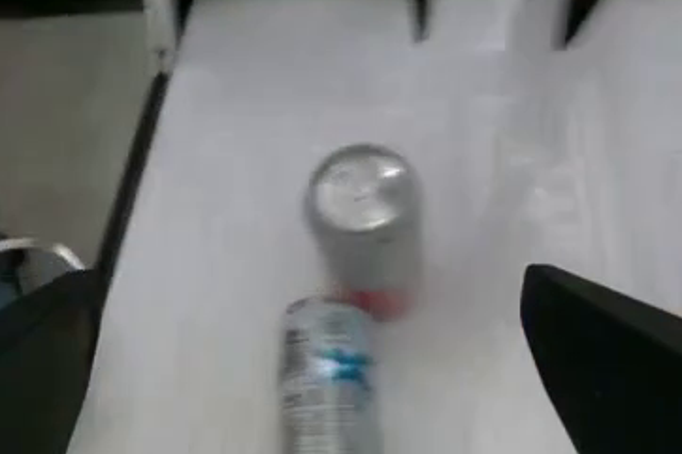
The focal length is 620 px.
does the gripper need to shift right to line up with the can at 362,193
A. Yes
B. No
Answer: A
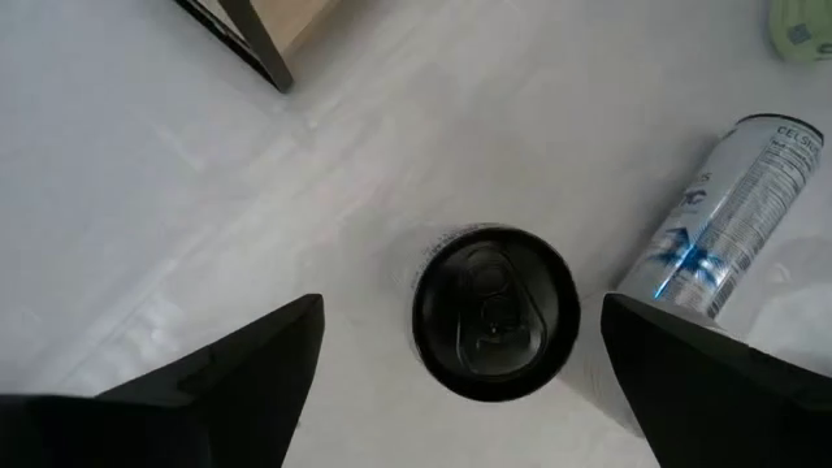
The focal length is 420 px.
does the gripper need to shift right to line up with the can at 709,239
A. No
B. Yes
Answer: B
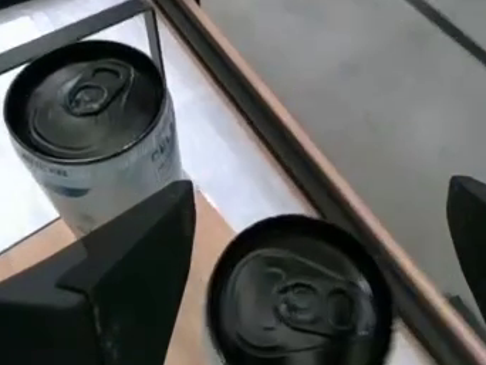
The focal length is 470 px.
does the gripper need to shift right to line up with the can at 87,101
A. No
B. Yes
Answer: A
